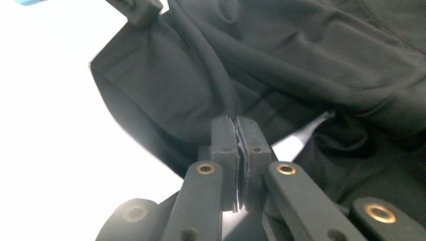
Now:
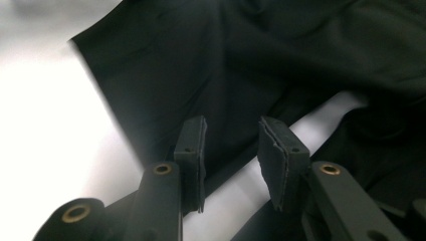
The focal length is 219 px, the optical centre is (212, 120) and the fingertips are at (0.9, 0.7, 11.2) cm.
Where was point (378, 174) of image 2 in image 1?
[349, 188]
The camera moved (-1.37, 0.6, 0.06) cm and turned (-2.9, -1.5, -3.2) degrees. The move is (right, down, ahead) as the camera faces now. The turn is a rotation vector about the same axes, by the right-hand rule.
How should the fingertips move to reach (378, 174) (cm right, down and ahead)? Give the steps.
Same point in image 1: (349, 188)
Lens distortion: small
Corrected for the turn = (349, 188) rotated by (2.9, 1.5, 3.2) degrees = (351, 185)
Shift in x = 351 - 378 = -27 px
Pixels from centre = 351 - 212 = 139 px
Depth = (focal length × move right - pixels from centre × move ahead) / shift = (219 × (-1.37) - 139 × 0.06) / (-27) = (-300.03 - 8.34) / (-27) = -308.37 / (-27) = 11.4 cm
Right of the camera = (x - centre x) × depth / focal length = (378 - 212) × 11.4 / 219 = 8.6 cm
Down from the camera = (y - centre y) × depth / focal length = (174 - 120) × 11.4 / 219 = 2.8 cm
Offset = (right, down, depth) - fingertips = (8.6, 2.8, 11.4) - (0.9, 0.7, 11.2) = (7.7, 2.1, 0.2) cm
If I closed now, would that point be between the fingertips? no
